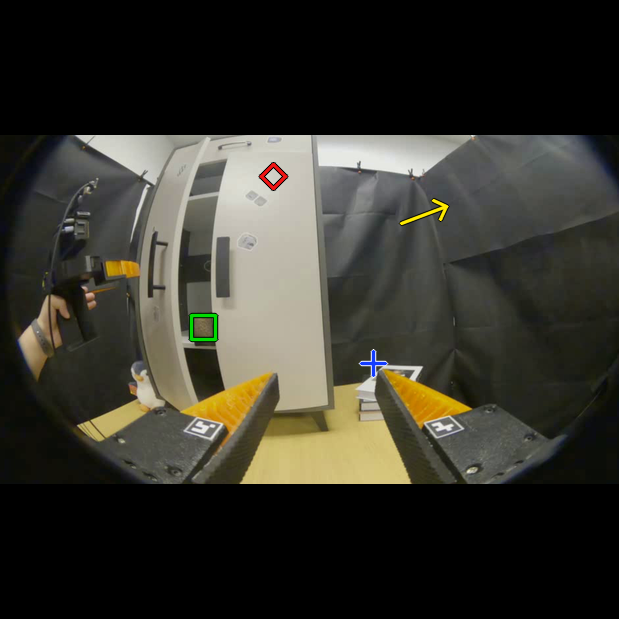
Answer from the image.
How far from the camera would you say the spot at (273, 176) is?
I'd say 448mm.
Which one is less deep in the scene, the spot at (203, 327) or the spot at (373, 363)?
The nearer one is the spot at (203, 327).
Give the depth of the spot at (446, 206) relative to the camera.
The spot at (446, 206) sits about 853mm away.
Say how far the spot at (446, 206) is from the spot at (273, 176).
979mm or so.
